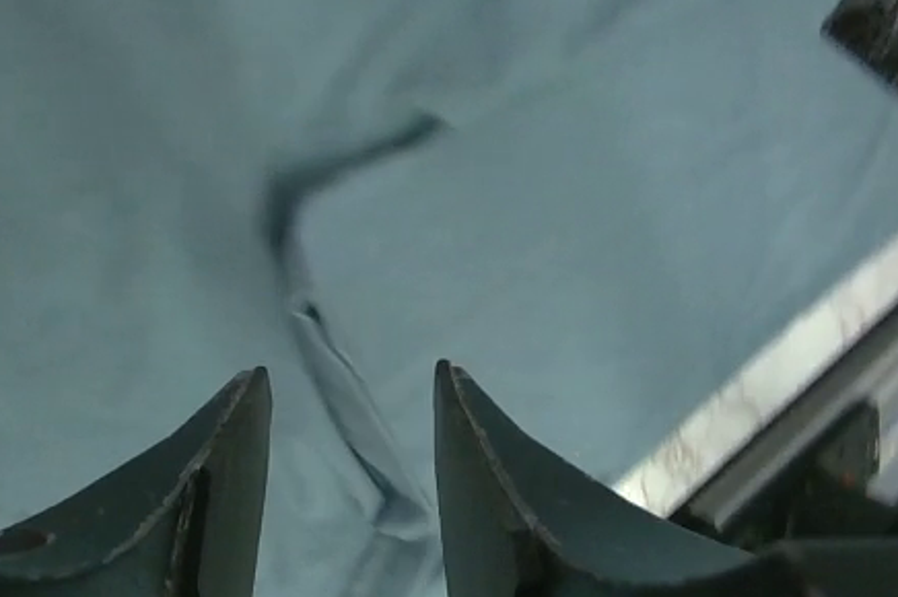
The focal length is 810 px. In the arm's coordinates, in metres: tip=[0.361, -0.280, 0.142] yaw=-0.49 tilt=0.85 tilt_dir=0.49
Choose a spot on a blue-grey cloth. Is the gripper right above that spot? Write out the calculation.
Blue-grey cloth: at (21, 54)
Where the gripper would land: (130, 269)
Gap right in the picture ≈ -0.029 m
Gap up in the picture ≈ 0.066 m
Picture right, in the arm's axes = (cos(yaw), sin(yaw)) = (cos(-0.49), sin(-0.49)) = (0.882, -0.471)
Picture up, in the arm's axes = (-sin(yaw), cos(yaw)) = (0.471, 0.882)
Move = gap right × picture right + gap up × picture up = -0.029 × (0.882, -0.471) + 0.066 × (0.471, 0.882) = (0.006, 0.072) m
Goal = tip + move = (0.361, -0.280) + (0.006, 0.072) = (0.367, -0.208) m
Length of the move = √(0.006² + 0.072²) = 0.072 m
Lined up (within 0.02 m)? 0.072 ≥ 0.02, so no
